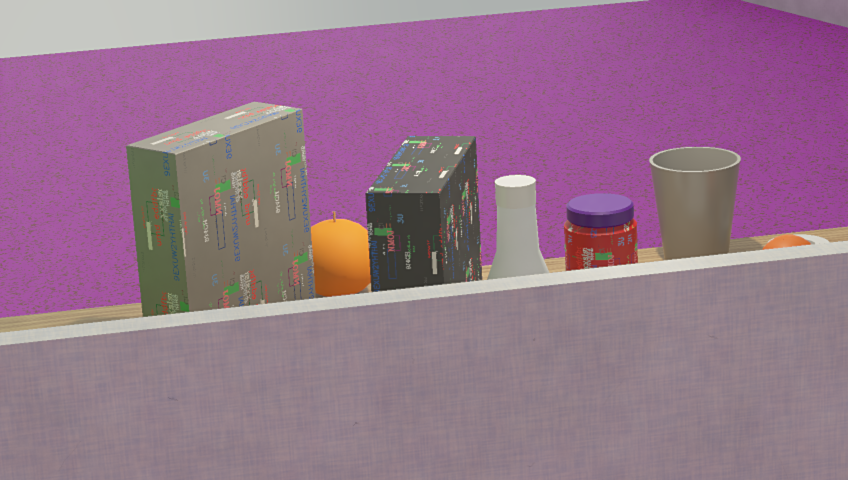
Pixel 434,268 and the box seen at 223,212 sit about 30 centimeters from each other.
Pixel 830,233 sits 219 centimeters from the camera.
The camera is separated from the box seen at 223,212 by 187 centimeters.
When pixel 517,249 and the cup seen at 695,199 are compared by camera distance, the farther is the cup seen at 695,199.
